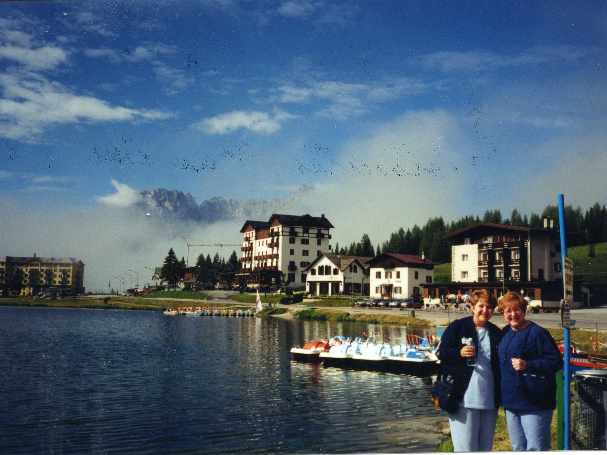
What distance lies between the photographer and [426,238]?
70.6 metres

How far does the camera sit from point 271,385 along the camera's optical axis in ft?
71.8

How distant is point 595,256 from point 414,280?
94.6 feet

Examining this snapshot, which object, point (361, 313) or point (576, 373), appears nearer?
point (576, 373)

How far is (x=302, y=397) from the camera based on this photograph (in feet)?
64.4

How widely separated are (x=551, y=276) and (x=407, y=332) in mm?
23094

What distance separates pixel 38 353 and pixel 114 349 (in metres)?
4.62

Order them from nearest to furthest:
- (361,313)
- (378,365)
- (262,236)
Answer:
1. (378,365)
2. (361,313)
3. (262,236)

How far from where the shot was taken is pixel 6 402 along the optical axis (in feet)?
59.8

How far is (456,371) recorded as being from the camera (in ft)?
22.5

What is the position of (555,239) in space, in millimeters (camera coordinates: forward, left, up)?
(22192, -10786, -512)

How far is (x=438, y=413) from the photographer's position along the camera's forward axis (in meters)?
17.2

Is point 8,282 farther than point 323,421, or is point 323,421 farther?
point 8,282

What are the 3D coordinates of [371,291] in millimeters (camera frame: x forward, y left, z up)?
(64651, -8589, -8088)

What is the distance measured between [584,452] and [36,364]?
26986 millimetres

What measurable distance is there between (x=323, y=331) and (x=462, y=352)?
40.3m

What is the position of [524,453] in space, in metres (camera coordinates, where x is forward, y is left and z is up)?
(6.93, -2.95, -3.03)

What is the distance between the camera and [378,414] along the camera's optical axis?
16.7 meters

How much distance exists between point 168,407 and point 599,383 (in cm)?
1397

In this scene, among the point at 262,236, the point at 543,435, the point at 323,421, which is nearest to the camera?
the point at 543,435

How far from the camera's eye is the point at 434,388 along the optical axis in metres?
6.92

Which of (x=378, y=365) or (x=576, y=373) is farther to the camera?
(x=378, y=365)

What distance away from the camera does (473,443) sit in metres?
7.04
